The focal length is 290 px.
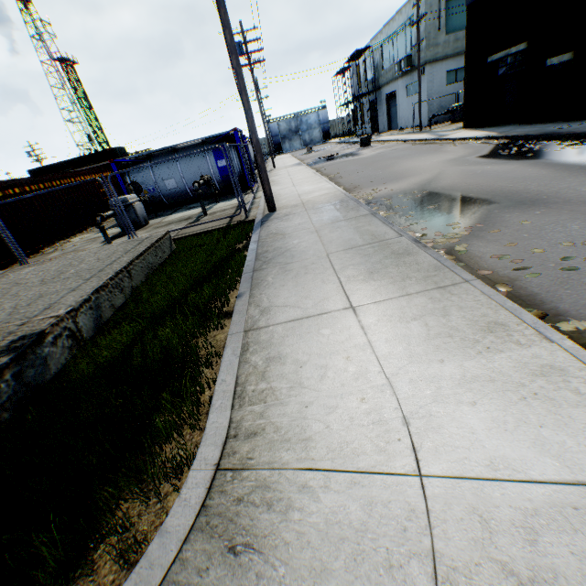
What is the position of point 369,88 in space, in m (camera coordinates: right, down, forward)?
(10.24, -27.41, 39.25)

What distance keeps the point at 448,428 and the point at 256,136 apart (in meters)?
8.58

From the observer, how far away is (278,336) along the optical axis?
327 cm

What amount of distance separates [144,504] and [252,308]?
7.70 feet

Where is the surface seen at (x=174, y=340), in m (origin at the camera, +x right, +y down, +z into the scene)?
(-1.50, 0.60, 3.71)

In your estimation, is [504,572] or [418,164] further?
[418,164]

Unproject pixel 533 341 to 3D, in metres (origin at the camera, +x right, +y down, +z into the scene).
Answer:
(1.96, 0.40, 2.39)

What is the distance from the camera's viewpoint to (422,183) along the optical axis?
9016 millimetres

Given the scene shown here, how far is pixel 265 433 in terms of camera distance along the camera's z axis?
2.20 m

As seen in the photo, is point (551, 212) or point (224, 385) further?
point (551, 212)

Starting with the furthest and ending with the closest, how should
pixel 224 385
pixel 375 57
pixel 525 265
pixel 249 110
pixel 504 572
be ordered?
pixel 375 57 → pixel 249 110 → pixel 525 265 → pixel 224 385 → pixel 504 572

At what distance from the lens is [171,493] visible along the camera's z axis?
2.15 metres

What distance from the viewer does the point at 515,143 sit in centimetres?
1137

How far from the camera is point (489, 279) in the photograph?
12.0ft

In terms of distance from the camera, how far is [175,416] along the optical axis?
8.50ft

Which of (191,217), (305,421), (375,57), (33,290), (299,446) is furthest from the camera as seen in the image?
(375,57)

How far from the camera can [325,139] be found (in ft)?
191

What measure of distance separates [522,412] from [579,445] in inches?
11.4

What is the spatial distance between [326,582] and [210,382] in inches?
81.3

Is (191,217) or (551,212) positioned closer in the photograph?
(551,212)

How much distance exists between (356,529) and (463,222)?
5.56 metres

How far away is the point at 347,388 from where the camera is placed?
240 cm

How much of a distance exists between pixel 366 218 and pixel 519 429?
5262mm
